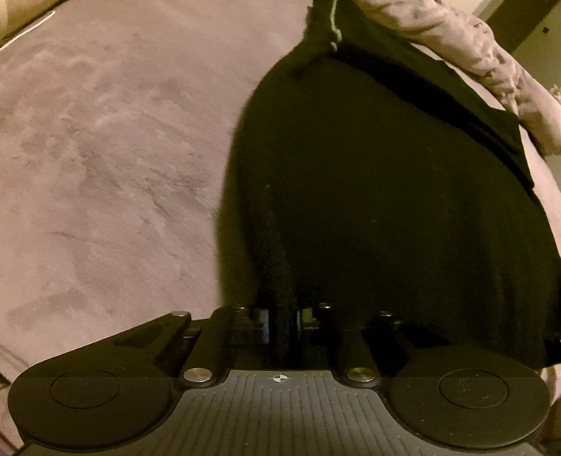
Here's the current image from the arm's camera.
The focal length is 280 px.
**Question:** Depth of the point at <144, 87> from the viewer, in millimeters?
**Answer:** 186

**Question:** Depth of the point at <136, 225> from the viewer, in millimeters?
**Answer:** 150

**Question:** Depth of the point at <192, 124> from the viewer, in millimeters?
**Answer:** 187

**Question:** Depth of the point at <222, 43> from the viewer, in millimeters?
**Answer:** 245

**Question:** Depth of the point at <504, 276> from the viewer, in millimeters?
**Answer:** 224

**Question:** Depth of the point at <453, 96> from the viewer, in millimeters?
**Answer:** 308

